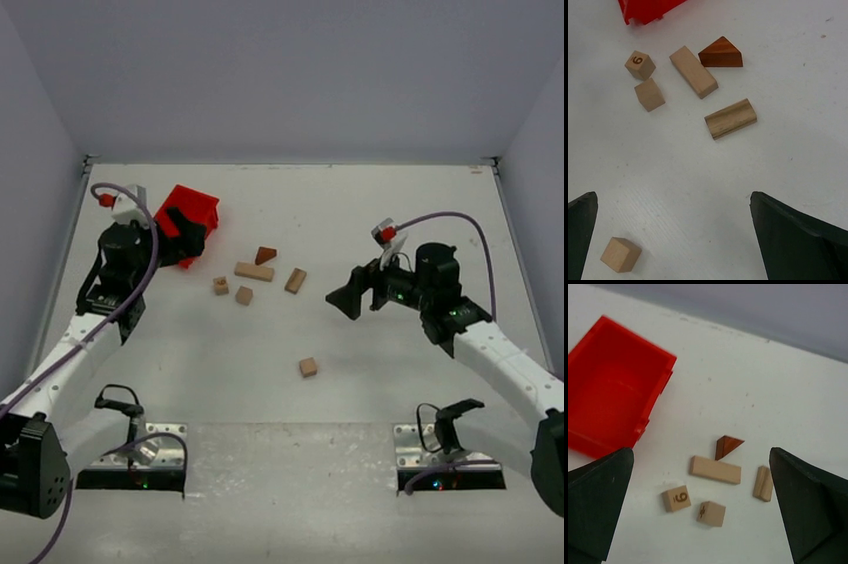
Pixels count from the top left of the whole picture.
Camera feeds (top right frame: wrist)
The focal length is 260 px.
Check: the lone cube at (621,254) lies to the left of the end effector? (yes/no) yes
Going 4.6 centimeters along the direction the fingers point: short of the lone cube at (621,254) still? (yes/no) no
